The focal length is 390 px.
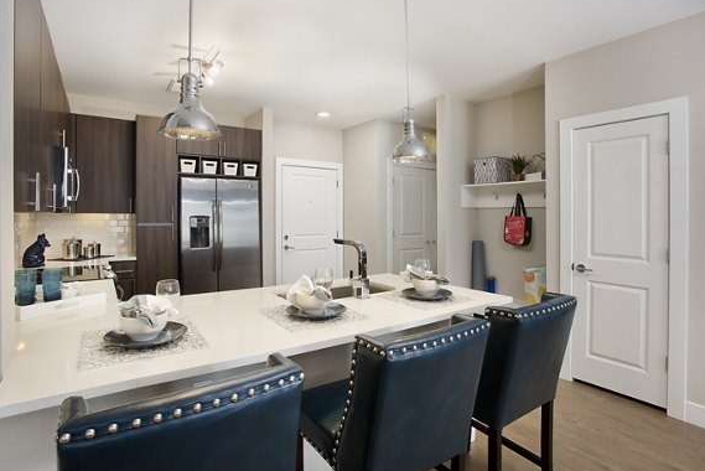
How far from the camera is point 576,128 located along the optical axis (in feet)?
9.68

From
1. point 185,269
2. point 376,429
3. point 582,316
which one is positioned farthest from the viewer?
point 185,269

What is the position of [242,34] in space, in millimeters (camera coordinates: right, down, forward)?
(-767, -1399, 2655)

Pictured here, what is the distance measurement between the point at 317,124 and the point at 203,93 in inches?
64.1

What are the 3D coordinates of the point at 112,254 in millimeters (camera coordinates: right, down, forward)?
(-2606, 207, 4161)

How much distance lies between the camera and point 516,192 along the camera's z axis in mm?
3884

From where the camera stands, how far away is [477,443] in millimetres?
2239

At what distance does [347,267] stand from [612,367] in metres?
3.34

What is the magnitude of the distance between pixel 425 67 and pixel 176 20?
6.34 feet

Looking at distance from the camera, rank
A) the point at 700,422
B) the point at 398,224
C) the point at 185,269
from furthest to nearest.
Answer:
the point at 398,224 → the point at 185,269 → the point at 700,422

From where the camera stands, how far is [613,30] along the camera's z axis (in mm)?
2612

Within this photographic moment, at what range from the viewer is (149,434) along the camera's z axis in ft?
2.30

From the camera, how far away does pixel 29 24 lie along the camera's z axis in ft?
5.65

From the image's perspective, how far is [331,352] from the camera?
192 centimetres

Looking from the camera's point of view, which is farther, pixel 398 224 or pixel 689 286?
pixel 398 224

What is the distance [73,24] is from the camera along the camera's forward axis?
2.49 m

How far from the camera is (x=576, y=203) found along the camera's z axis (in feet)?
9.80

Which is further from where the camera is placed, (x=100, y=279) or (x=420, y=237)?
(x=420, y=237)

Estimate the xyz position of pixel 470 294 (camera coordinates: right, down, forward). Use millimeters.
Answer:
(650, 325, 2143)

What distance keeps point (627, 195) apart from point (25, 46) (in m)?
3.55

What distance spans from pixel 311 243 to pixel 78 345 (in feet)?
12.8

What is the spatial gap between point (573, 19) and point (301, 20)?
1747 mm
